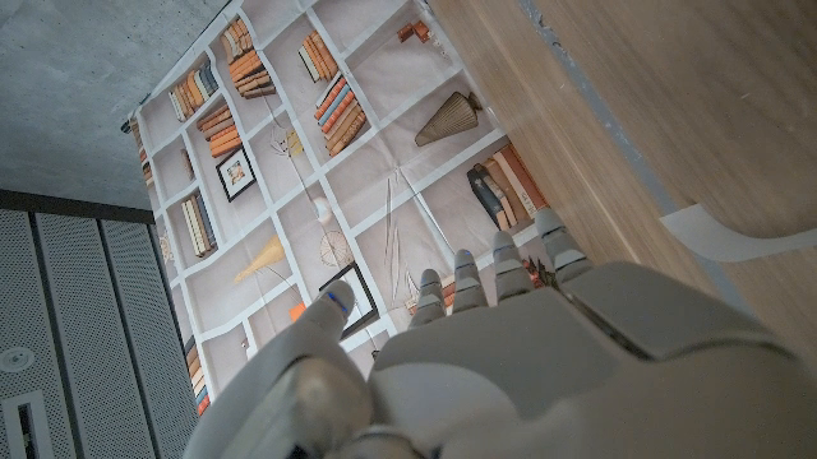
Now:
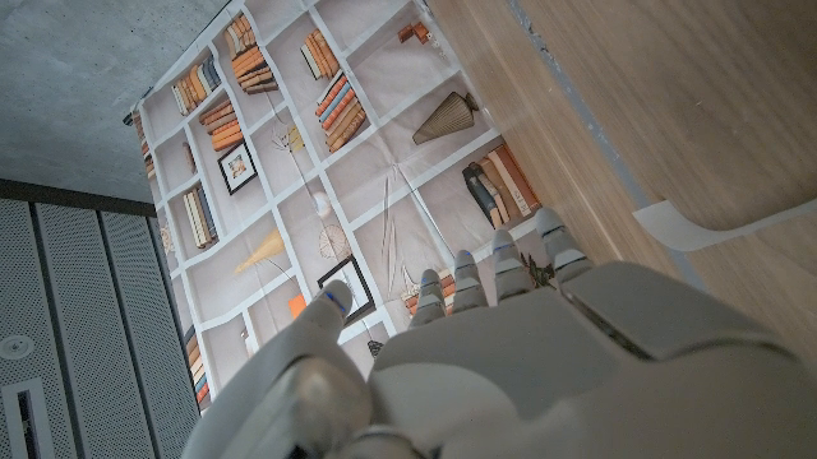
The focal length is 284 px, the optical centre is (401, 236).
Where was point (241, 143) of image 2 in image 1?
[240, 149]
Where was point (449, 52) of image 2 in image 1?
[451, 51]
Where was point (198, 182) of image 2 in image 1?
[196, 190]
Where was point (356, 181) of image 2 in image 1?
[357, 185]
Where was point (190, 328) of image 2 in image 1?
[190, 338]
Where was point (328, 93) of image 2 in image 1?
[327, 96]
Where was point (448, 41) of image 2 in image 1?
[450, 39]
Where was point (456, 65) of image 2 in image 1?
[458, 64]
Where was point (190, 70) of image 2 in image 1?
[188, 76]
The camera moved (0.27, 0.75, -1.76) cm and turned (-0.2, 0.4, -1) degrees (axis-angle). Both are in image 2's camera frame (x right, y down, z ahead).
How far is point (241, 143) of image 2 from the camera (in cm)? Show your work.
Match in image 1: (240, 149)
Lens distortion: small
Corrected for the turn = (240, 149) rotated by (0.2, -0.4, 1) degrees = (239, 145)
Disparity in x = 239 - 241 = -2 px, too small to triangulate
Depth by eye ≈ 72.5 cm
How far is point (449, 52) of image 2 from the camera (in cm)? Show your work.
Match in image 1: (451, 51)
Lens distortion: small, but non-square pixels can throw off triangulation
Depth by eye ≈ 57.5 cm
